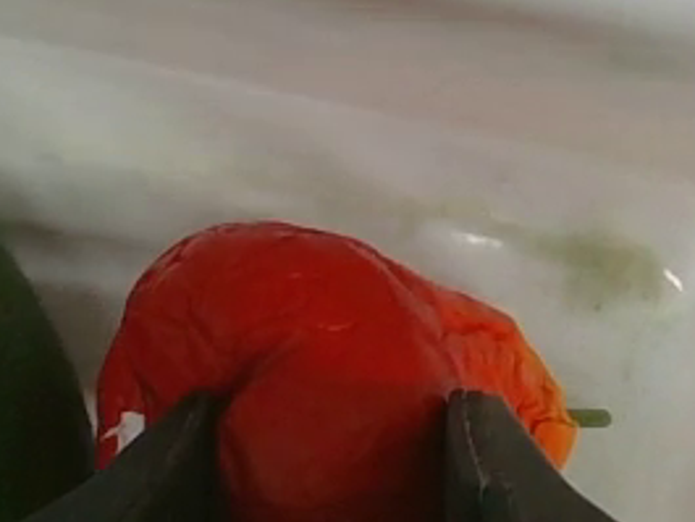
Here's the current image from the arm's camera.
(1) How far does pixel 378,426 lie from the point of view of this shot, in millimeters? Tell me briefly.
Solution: It's about 133 mm away.
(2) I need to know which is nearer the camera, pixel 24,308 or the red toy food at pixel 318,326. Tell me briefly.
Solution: The red toy food at pixel 318,326 is the nearer one.
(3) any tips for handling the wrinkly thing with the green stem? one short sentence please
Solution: grip it gently around the body so you don't squash it or snap the stem.
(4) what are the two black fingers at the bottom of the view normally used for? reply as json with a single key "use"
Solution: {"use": "gripping and picking things up"}
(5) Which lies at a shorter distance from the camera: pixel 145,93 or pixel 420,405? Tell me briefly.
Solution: Pixel 420,405 is closer to the camera.
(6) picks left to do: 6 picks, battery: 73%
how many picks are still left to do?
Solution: 6 picks
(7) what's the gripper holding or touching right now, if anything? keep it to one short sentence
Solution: it looks like it's got its fingers around a wrinkly red and orange pepper-like thing.
